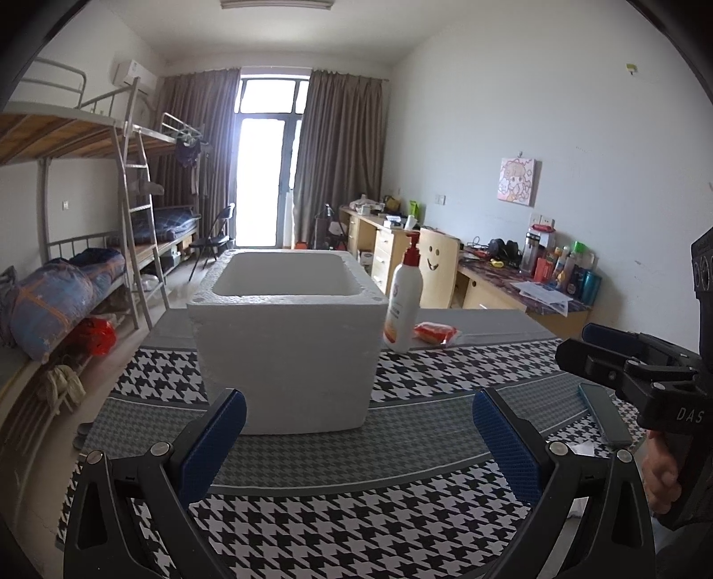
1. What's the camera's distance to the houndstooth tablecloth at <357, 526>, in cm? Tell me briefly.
The distance between the lens and the houndstooth tablecloth at <357, 526> is 18.8 cm.
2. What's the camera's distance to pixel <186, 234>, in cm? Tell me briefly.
The distance between the lens and pixel <186, 234> is 269.2 cm.
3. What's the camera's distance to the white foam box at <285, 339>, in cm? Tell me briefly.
The distance between the lens and the white foam box at <285, 339> is 22.2 cm.
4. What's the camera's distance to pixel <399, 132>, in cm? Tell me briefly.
The distance between the lens and pixel <399, 132> is 292.8 cm.
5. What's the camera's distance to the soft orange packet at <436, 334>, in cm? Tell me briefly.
The distance between the lens and the soft orange packet at <436, 334> is 49.2 cm.
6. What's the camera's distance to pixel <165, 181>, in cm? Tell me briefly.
The distance between the lens and pixel <165, 181> is 277.1 cm.
